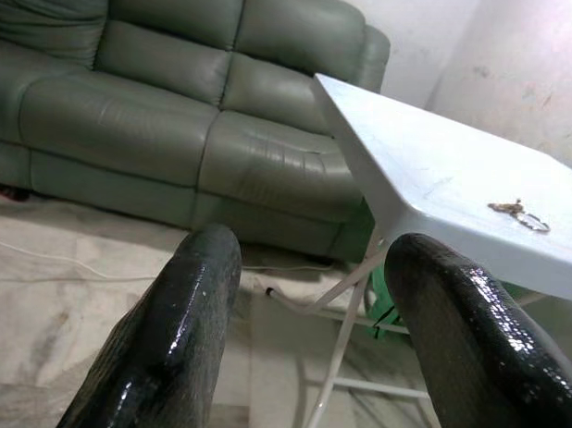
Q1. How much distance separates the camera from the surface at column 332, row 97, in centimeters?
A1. Its depth is about 69.0 cm.

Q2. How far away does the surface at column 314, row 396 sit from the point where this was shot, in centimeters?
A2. The depth is 97.0 cm.

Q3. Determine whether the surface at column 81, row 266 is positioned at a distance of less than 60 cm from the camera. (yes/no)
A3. no

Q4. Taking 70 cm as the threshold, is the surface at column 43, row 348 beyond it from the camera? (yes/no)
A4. yes

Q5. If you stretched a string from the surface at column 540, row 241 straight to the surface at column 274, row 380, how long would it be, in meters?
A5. They're about 0.781 m apart.

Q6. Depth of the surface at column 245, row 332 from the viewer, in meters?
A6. The depth is 1.074 m.

